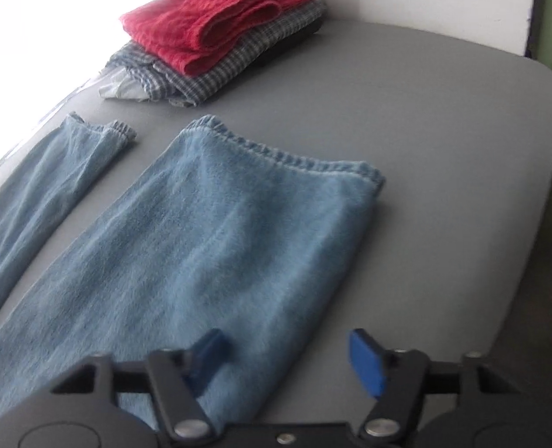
Give me the depth of the surface at (x=528, y=208). (in centimeters) Digits only.
18.2
What's the length of the vector from the surface at (x=219, y=85) to the surface at (x=168, y=408) in centimeters? Digits only.
35.3
Of the surface at (x=152, y=118) and the surface at (x=482, y=129), which has the smaller depth?
surface at (x=482, y=129)
What is the true 3D distance from the surface at (x=152, y=118) to the surface at (x=351, y=5) in centimeters? Digits only.
38.0
How far off is the surface at (x=219, y=85) from whoever took this picture in centimeters? Digits only.
34.7
farther from camera: the surface at (x=125, y=263) or the surface at (x=351, y=5)?
surface at (x=351, y=5)
